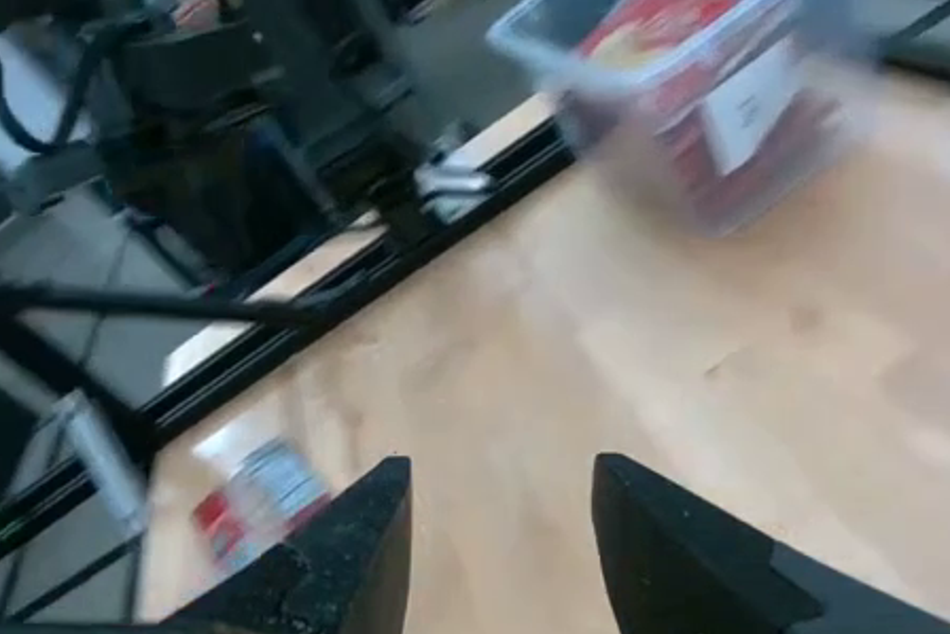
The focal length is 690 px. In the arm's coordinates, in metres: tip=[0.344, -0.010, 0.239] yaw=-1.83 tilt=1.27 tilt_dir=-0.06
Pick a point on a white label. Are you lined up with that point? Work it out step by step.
White label: at (749, 102)
Spot straight below the gripper: below the image
Offset right in the image ≈ 0.117 m
Offset up in the image ≈ 0.351 m
Image right, in the arm's axes = (cos(yaw), sin(yaw)) = (cos(-1.83), sin(-1.83)) = (-0.256, -0.967)
Image up, in the arm's axes = (-sin(yaw), cos(yaw)) = (0.967, -0.256)
Move = offset right × image right + offset up × image up = 0.117 × (-0.256, -0.967) + 0.351 × (0.967, -0.256) = (0.309, -0.203) m
Goal = tip + move = (0.344, -0.010) + (0.309, -0.203) = (0.653, -0.213) m
Length of the move = √(0.309² + (-0.203)²) = 0.370 m
Lined up (within 0.02 m)? 0.370 ≥ 0.02, so no
